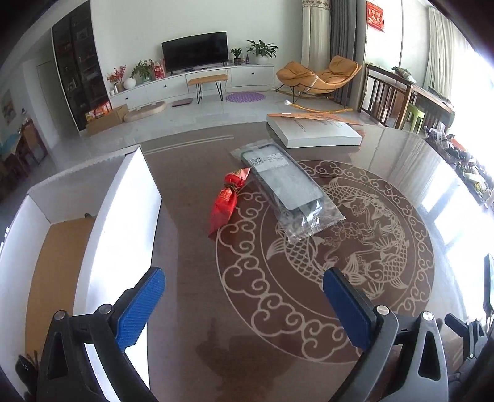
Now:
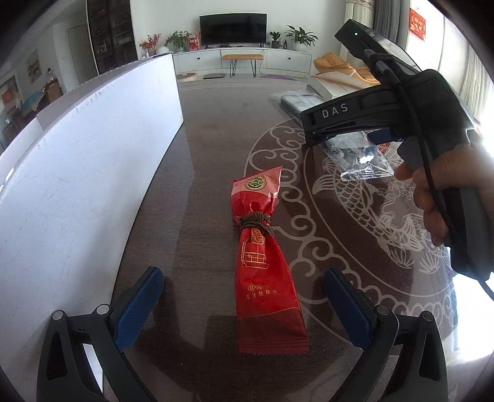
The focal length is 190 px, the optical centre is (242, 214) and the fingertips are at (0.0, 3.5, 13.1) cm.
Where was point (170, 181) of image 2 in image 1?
[163, 261]
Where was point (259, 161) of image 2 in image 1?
[225, 236]
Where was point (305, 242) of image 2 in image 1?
[262, 298]
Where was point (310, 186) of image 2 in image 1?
[265, 252]
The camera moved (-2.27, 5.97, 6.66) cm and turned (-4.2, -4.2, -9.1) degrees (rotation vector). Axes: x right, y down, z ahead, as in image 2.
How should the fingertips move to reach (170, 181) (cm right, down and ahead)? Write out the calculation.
Same point in image 1: (163, 261)
Lens distortion: too large to triangulate
Depth by eye ≈ 16.4 cm
Right of the camera ≈ -6.6 cm
Down from the camera ≈ -3.0 cm
From the fingertips = (right, down, depth) - fingertips = (-6.6, -3.0, 16.4) - (0.0, 3.5, 13.1) = (-6.6, -6.5, 3.3) cm
Would closing now pinch that exact spot? no
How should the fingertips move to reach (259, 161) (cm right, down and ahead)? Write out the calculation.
Same point in image 1: (225, 236)
Lens distortion: small
Corrected for the turn = (225, 236) rotated by (4.2, 4.2, 9.1) degrees = (237, 220)
Disparity in y = 220 - 161 = 59 px
Pixels from centre = 220 - 214 = 6 px
Depth = (focal length * move down - pixels from centre * move ahead) / disparity = (190 * 5.97 - 6 * 6.66) / 59 = (1134.3 - 39.96) / 59 = 1094.34 / 59 = 18.5 cm
Right of the camera = (x - centre x) * depth / focal length = (259 - 242) * 18.5 / 190 = 1.7 cm
Down from the camera = (y - centre y) * depth / focal length = (161 - 214) * 18.5 / 190 = -5.2 cm
From the fingertips = (right, down, depth) - fingertips = (1.7, -5.2, 18.5) - (0.0, 3.5, 13.1) = (1.7, -8.7, 5.4) cm
Would closing now pinch that exact spot? no
